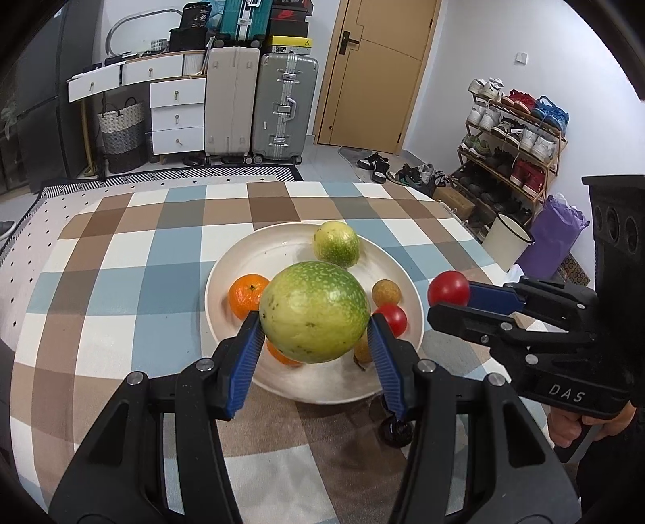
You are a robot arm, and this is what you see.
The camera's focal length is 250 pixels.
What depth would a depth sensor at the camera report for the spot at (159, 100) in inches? 44.5
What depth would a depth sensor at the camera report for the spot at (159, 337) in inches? 7.6
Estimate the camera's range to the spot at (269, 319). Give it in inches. 4.3
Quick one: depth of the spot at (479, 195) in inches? 56.7
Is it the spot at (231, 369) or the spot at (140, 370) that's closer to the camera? spot at (231, 369)
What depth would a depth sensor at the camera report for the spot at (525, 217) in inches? 46.4
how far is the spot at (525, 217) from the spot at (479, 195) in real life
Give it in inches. 15.1
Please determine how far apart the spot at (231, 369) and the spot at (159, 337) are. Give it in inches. 6.9
